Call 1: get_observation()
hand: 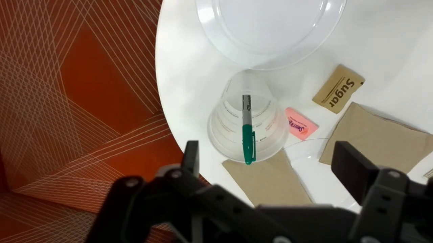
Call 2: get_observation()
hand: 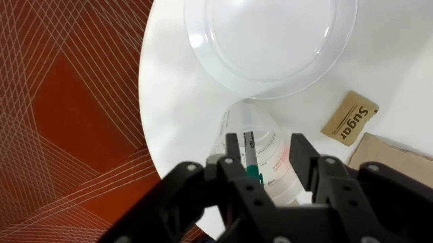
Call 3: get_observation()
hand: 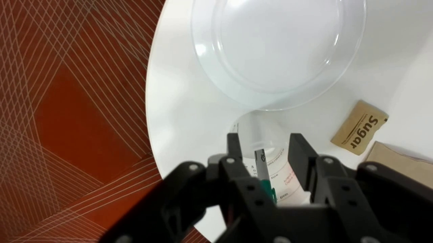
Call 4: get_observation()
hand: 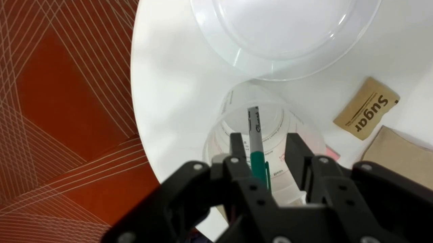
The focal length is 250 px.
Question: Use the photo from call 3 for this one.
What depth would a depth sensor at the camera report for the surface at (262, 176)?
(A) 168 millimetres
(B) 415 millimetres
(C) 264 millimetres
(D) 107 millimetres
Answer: (C) 264 millimetres

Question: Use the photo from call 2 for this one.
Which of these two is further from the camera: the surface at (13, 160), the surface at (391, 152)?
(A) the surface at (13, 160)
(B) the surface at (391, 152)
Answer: (A) the surface at (13, 160)

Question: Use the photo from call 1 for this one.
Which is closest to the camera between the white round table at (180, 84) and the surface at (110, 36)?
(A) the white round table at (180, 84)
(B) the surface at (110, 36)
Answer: (A) the white round table at (180, 84)

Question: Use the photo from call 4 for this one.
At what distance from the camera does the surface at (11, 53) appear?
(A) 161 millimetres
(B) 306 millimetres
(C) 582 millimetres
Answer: (C) 582 millimetres

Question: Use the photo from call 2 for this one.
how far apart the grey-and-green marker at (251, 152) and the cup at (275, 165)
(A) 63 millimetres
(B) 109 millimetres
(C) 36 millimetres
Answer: (C) 36 millimetres

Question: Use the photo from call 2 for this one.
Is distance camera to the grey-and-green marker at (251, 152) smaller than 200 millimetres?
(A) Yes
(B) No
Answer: (B) No

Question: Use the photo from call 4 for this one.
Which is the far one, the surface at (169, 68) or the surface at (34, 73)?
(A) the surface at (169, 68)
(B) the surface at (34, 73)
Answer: (B) the surface at (34, 73)

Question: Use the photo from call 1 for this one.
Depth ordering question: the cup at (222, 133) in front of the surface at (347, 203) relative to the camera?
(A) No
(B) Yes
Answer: (B) Yes

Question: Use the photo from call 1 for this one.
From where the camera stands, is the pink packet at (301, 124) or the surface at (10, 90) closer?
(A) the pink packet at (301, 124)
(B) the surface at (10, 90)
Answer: (A) the pink packet at (301, 124)

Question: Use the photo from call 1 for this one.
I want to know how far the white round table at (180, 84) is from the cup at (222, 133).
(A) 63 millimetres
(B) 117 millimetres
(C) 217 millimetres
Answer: (B) 117 millimetres

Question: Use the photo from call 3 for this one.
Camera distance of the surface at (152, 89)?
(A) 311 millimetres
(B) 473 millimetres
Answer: (A) 311 millimetres

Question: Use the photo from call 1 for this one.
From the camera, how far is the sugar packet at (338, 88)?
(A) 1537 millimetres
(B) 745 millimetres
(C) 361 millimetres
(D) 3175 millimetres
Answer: (C) 361 millimetres

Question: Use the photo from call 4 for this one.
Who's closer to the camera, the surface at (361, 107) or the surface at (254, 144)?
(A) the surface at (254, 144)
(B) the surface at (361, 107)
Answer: (A) the surface at (254, 144)

